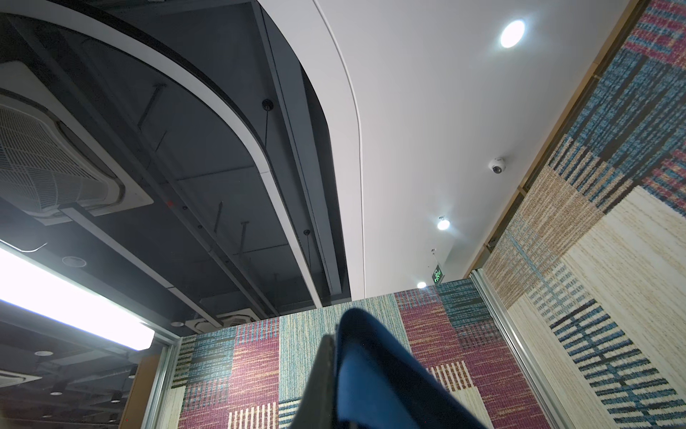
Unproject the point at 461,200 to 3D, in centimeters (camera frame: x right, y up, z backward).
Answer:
(118.8, 10.5, -234.8)

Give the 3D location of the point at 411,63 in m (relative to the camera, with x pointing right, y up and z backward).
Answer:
(0.416, 0.806, -1.397)

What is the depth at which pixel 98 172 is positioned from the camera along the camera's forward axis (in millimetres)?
1619

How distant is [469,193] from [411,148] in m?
0.893

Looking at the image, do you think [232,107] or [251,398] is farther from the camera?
[232,107]

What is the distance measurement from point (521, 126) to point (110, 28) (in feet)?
8.374

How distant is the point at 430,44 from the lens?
1346 millimetres

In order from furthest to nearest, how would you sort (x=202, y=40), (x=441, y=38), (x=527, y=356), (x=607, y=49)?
(x=202, y=40) → (x=607, y=49) → (x=441, y=38) → (x=527, y=356)

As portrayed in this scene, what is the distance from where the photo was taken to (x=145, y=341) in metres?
0.639

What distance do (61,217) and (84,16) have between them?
56.78 inches

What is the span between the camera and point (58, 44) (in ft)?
4.666

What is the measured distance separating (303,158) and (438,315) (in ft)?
6.047

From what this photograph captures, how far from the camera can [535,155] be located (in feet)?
6.843

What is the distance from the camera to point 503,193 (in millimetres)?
2373

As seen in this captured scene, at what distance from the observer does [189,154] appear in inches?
98.41

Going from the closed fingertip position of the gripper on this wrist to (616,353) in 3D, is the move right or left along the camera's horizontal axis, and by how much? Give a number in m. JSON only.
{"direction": "right", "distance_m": 0.505}

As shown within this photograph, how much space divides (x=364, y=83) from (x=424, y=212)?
1382 mm

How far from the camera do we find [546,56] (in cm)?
150.4

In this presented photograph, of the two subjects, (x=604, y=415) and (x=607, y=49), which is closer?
(x=604, y=415)

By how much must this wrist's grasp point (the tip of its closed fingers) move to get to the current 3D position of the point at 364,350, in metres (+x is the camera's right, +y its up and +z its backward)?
(0.010, 0.003, 0.006)

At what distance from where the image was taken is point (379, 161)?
1.864m

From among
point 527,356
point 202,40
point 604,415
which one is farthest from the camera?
point 202,40

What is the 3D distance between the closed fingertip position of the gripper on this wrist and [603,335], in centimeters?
63.8

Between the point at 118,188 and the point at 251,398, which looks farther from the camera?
the point at 118,188

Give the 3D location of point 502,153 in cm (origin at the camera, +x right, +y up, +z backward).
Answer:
(134.9, 45.6, -200.2)

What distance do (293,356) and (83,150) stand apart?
1.880 meters

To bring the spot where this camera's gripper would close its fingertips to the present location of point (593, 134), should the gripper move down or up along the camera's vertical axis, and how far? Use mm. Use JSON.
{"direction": "up", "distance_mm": 171}
